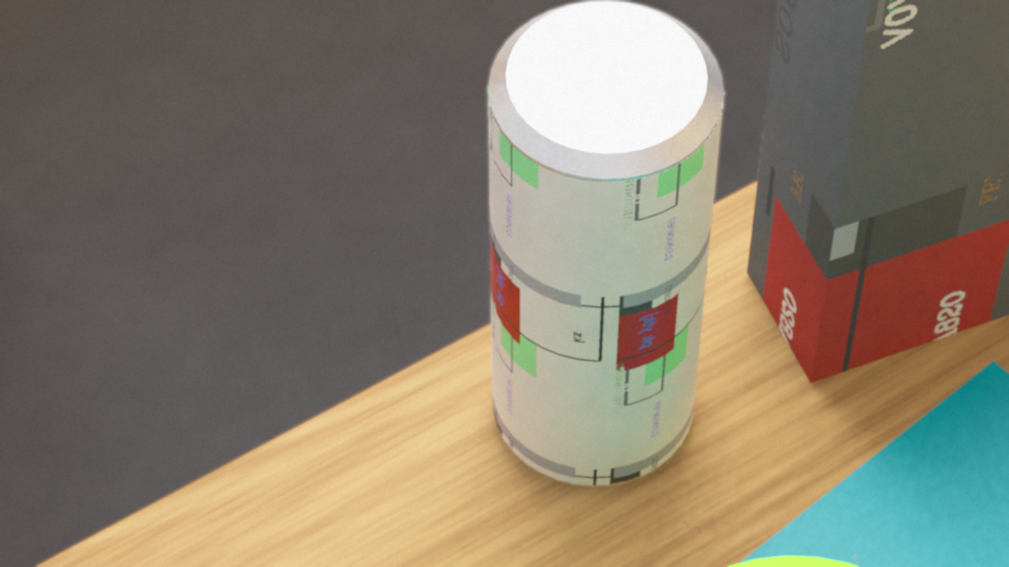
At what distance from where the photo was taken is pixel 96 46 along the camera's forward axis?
200.7cm

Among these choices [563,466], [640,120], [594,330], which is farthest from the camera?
[563,466]

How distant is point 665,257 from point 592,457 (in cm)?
8.0

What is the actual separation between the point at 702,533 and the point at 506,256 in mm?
102

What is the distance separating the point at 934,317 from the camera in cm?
70.4

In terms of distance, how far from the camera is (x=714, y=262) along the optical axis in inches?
28.77

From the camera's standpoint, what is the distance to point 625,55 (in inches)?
23.53

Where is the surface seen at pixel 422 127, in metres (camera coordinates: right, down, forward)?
(-0.060, -0.115, 1.957)

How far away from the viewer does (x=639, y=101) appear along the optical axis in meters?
0.59

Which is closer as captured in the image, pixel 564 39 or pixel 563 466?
pixel 564 39

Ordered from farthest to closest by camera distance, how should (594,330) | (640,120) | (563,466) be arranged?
1. (563,466)
2. (594,330)
3. (640,120)

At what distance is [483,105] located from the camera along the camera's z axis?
197.0 cm

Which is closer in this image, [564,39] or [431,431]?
[564,39]

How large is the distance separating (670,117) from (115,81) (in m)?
1.44

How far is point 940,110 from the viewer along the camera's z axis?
0.63 metres

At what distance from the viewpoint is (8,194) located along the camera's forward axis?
6.304 feet

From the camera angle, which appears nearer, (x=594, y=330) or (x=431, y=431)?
(x=594, y=330)

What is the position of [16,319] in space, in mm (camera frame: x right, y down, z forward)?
(-341, 25, 1854)

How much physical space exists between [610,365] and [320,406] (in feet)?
3.88

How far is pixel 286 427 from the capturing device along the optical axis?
5.902ft

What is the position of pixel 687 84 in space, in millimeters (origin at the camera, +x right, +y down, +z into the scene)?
(41, -44, 592)

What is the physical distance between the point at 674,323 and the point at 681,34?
75mm

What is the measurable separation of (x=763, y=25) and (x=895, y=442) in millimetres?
1347
